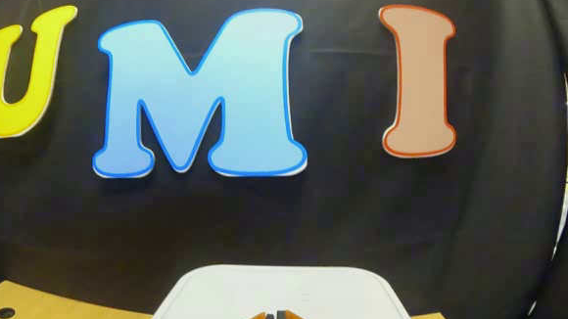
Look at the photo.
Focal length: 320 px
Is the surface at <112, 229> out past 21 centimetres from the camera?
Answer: Yep
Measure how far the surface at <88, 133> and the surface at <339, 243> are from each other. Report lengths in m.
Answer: About 0.484 metres apart.
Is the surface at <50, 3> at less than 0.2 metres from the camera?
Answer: Nope
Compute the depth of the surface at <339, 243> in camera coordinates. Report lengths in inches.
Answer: Its depth is about 19.8 inches.
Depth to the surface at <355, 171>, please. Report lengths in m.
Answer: Maybe 0.487 metres.
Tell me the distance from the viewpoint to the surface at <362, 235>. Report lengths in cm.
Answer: The surface at <362, 235> sits about 50.8 centimetres away.
